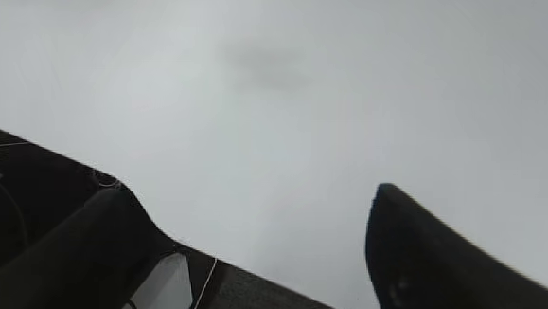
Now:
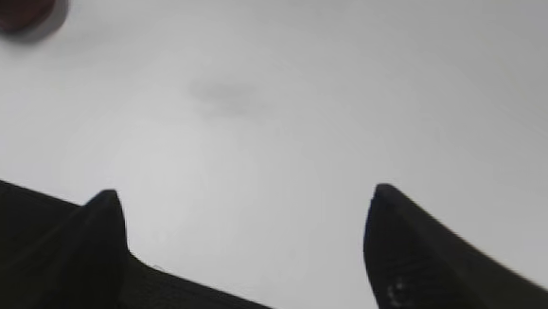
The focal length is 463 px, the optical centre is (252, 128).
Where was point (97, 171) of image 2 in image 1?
[118, 139]
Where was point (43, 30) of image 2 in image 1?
out of view
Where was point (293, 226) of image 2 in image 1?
[317, 219]
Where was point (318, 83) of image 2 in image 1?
[365, 61]
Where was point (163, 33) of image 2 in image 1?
out of view
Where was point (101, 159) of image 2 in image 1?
[122, 126]
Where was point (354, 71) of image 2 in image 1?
[409, 49]
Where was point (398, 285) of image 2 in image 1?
on the gripper
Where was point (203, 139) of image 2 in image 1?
[230, 115]
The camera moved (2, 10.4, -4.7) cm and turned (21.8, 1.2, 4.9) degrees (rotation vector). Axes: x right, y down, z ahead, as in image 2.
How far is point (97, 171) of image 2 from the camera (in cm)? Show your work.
Same point in image 1: (118, 139)
Lens distortion: small
Without the rotation = (118, 139) rotated by (-21.8, -1.2, -4.9) degrees = (104, 340)
Parallax in y = 340 − 171 = 169 px
Pixels from centre = 340 − 128 = 212 px
Depth = (focal length × move down − pixels from centre × move ahead) ÷ parallax = (463 × 10.4 − 212 × (-4.7)) ÷ 169 = (4815.2 − (-996.4)) ÷ 169 = 5811.6 ÷ 169 = 34.4 cm
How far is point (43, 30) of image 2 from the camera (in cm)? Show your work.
Same point in image 1: out of view, so can't triangulate
Depth by eye ≈ 39.6 cm
